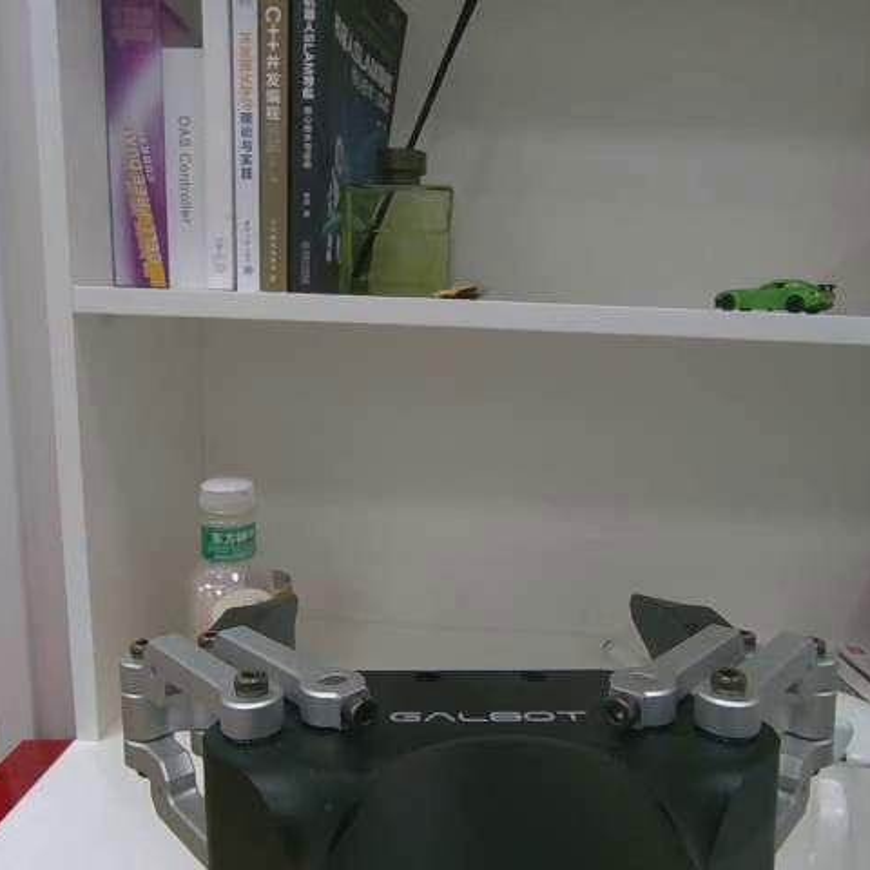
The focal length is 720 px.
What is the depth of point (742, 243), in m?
0.682
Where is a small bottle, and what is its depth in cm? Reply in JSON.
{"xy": [396, 218], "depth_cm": 57.3}
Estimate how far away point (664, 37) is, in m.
0.649
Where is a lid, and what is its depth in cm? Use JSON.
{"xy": [222, 493], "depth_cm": 52.5}
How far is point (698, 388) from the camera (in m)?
0.711
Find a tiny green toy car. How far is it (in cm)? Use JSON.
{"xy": [794, 298], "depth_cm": 50.4}
